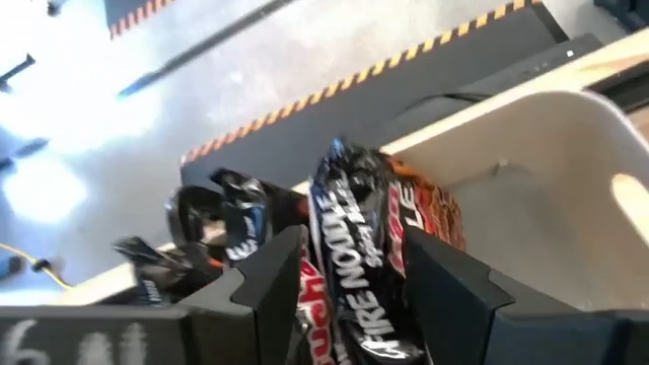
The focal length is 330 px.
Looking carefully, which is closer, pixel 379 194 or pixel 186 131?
pixel 379 194

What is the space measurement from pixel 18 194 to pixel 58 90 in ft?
2.115

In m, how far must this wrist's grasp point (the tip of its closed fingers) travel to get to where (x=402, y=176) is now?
0.036

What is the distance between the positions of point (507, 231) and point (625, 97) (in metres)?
0.097

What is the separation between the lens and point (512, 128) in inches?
5.90

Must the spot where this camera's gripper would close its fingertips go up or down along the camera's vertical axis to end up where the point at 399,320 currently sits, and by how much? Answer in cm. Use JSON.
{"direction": "down", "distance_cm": 2.1}

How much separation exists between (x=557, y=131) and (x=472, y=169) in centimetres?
4.5

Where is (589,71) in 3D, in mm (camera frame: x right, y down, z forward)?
(152, -66, 188)

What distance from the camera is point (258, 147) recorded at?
1075 mm

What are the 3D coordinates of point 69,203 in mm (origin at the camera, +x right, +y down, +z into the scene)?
(-1288, 90, 1627)

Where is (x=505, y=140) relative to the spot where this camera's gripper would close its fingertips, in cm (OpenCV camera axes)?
(7.7, -4.1, 5.0)

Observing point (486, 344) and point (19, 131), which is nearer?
point (486, 344)

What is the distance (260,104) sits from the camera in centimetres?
137.7

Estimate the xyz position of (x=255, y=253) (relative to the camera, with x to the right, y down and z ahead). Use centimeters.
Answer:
(-1.8, 1.7, 8.1)

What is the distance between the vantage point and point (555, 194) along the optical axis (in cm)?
18.2

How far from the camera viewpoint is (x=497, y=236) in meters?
0.189

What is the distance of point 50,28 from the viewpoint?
86.05 inches

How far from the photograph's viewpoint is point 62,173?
5.618ft

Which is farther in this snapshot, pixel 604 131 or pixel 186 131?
pixel 186 131

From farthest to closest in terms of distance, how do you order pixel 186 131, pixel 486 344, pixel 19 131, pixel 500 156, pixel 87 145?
pixel 19 131 → pixel 87 145 → pixel 186 131 → pixel 500 156 → pixel 486 344

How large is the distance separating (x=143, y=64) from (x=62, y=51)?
2.609 feet

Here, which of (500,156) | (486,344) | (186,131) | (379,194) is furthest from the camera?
(186,131)

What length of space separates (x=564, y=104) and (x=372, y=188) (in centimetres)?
9.3

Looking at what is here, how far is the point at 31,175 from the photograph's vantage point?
1798mm

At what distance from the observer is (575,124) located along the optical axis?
0.137m

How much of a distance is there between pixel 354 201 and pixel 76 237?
188.0cm

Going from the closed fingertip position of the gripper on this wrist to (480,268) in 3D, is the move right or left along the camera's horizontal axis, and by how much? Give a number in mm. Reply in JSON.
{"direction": "right", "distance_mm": 25}
